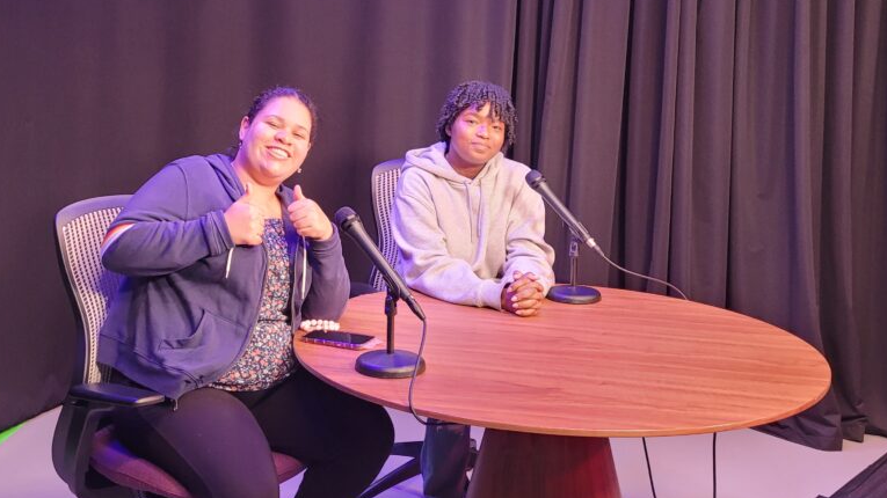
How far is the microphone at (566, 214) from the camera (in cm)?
214.5
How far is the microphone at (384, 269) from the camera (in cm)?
156.0
